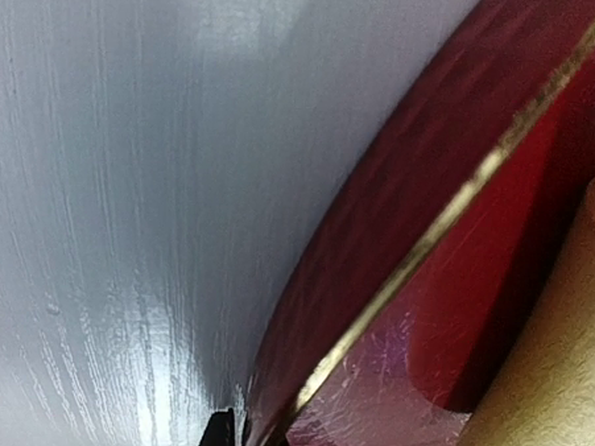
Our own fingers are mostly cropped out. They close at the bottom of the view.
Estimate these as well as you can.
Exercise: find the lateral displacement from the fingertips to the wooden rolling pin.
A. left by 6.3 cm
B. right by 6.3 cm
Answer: B
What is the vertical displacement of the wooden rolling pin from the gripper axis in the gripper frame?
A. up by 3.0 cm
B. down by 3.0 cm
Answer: A
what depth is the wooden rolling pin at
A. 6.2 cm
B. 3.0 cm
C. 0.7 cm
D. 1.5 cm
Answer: A
